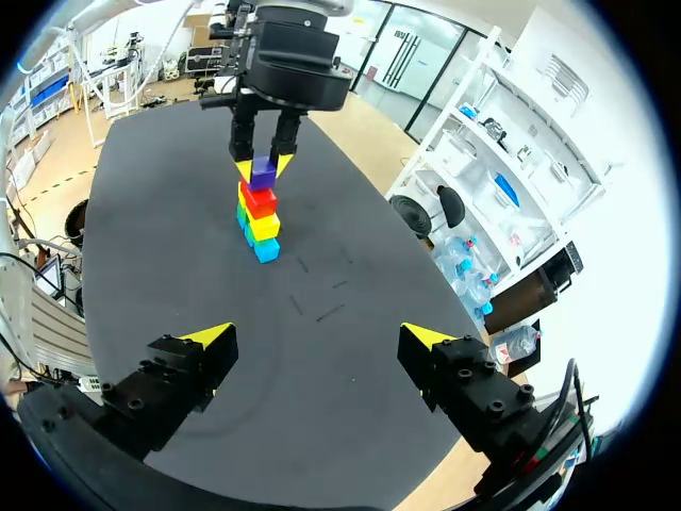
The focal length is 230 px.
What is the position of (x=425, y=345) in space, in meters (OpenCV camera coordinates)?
(0.043, 0.042, 0.083)

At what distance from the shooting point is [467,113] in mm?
1020

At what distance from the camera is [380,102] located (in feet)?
10.655

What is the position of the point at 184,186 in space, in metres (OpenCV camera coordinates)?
(-0.277, -0.120, 0.369)

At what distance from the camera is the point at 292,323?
30.9 cm

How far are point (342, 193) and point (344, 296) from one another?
0.251m

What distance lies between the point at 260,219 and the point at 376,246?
0.252 m

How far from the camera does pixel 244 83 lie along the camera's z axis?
14.4 centimetres

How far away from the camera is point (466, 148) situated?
1174 millimetres

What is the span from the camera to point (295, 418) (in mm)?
232

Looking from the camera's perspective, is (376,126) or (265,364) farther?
(376,126)

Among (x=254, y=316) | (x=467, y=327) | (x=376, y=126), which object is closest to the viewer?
(x=254, y=316)

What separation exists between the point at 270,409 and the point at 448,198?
51.84 inches

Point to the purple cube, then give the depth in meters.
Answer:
(263,177), 0.247 meters

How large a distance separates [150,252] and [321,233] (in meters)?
0.308

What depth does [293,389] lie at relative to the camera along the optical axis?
256mm

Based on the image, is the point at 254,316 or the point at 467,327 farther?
the point at 467,327

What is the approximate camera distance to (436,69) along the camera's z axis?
2.190 m
